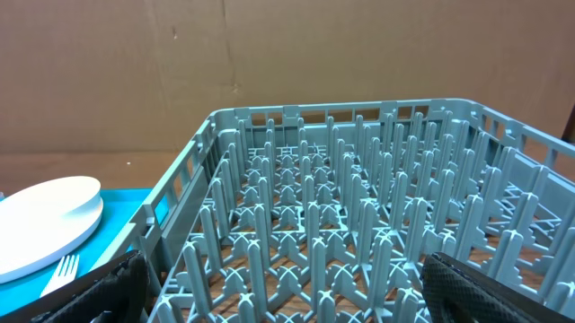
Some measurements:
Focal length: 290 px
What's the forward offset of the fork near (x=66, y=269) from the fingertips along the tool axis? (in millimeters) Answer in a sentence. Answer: Ignoring sideways offset, the fork near (x=66, y=269) is ahead of the fingertips along the approach axis by 173 mm.
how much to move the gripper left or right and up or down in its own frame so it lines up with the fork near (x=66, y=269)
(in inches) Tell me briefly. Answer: Move 9.8 in left and 7.0 in down.
